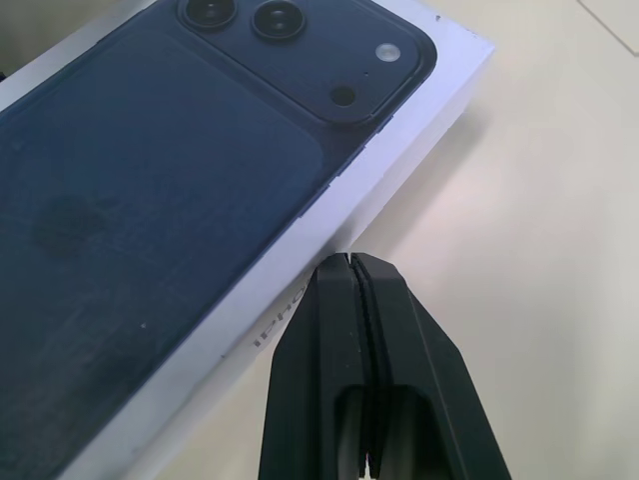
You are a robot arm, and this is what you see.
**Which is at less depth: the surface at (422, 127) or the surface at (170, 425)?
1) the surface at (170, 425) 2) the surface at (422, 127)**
1) the surface at (170, 425)

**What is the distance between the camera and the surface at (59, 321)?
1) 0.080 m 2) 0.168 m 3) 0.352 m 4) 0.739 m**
1) 0.080 m

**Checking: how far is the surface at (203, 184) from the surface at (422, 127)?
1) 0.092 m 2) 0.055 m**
2) 0.055 m

